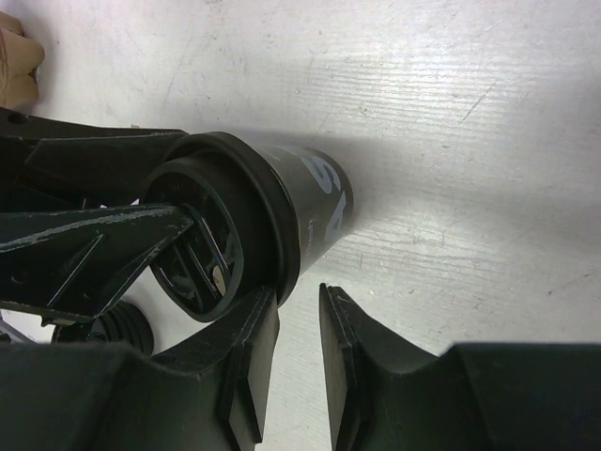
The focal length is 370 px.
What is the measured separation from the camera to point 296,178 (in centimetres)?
15.6

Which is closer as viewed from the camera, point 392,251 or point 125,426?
point 125,426

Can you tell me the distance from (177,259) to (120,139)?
2.38 inches

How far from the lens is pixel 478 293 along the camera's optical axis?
204 mm

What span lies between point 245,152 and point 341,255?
0.122 m

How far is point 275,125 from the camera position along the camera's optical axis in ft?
0.797

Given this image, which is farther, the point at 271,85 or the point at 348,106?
the point at 271,85

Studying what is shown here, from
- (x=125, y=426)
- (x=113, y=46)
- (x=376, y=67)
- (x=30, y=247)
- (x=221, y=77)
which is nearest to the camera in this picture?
(x=125, y=426)

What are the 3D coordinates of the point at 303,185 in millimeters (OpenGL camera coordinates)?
(2, 16, -158)

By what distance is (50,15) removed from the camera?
1.097 feet

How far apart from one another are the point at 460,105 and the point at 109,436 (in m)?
0.200

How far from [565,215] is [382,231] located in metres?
0.091

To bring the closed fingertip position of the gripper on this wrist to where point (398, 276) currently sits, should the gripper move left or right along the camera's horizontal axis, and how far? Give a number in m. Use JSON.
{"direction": "right", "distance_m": 0.064}

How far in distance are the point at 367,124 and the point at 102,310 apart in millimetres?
170

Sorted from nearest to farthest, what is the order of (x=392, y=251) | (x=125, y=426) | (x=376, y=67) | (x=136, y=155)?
(x=125, y=426) → (x=136, y=155) → (x=376, y=67) → (x=392, y=251)

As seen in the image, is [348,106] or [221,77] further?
[221,77]

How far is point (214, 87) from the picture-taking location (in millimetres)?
261

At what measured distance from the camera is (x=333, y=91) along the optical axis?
0.217 m

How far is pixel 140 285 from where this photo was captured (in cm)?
37.1

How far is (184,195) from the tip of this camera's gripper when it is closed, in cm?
5.3

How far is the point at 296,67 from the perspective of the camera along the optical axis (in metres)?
0.225

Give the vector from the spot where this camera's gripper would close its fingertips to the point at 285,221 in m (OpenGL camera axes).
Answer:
(-0.002, 0.020, 0.010)

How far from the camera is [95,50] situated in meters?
0.316

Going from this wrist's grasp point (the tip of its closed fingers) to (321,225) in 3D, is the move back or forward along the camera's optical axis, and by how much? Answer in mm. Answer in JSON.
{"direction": "forward", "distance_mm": 21}

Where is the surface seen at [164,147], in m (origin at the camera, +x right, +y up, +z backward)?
(-0.062, 0.036, -0.172)

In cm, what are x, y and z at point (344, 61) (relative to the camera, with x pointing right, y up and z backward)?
(2.6, 9.3, -21.0)

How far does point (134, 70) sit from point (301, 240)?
238 mm
